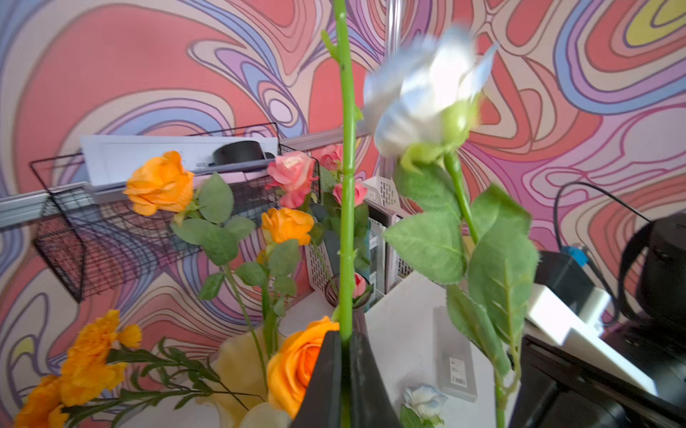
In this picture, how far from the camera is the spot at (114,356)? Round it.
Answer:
around 24 centimetres
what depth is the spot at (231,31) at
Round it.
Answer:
around 46 centimetres
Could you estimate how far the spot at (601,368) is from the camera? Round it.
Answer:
around 15 centimetres
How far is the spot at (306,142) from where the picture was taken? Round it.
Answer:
around 60 centimetres
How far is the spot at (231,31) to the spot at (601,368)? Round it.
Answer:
around 65 centimetres
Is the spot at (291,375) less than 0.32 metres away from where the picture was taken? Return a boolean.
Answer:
true
